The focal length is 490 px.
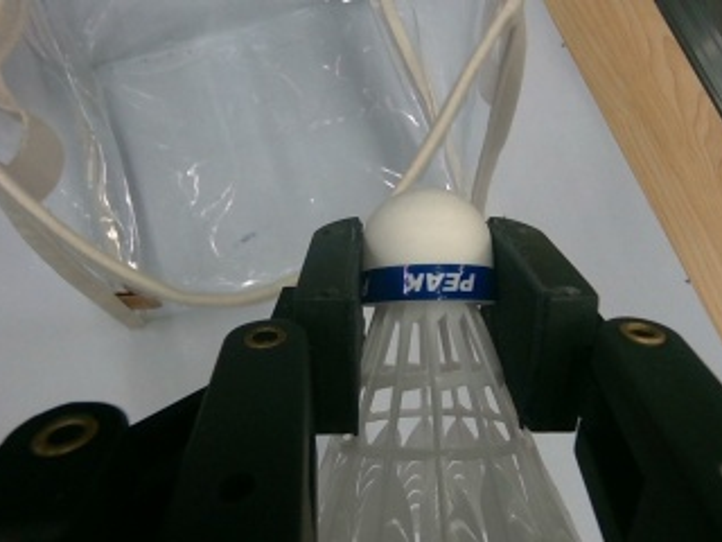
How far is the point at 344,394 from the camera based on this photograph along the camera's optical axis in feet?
0.278

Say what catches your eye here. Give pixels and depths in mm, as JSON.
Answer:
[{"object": "shuttlecock", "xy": [429, 242], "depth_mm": 103}]

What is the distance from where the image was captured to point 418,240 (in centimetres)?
10.4

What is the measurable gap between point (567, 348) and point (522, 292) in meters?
0.013

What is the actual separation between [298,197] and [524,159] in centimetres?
16.3

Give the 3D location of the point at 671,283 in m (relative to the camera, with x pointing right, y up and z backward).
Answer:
(0.211, -0.008, -0.320)

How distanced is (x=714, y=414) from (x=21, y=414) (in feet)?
1.254

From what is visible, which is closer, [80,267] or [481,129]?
[80,267]

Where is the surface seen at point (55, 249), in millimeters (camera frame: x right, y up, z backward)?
(-130, 9, -216)

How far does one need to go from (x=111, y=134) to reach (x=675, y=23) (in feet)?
1.492

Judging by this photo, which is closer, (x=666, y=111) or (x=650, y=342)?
(x=650, y=342)

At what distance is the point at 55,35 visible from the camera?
0.363 m

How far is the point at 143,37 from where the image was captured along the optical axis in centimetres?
37.6

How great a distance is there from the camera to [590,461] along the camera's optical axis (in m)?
0.078

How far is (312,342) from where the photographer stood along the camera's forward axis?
83 millimetres

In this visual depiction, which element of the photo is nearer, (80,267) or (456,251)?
(456,251)

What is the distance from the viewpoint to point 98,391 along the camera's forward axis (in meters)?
0.326

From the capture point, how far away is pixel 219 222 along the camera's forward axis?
0.347 m
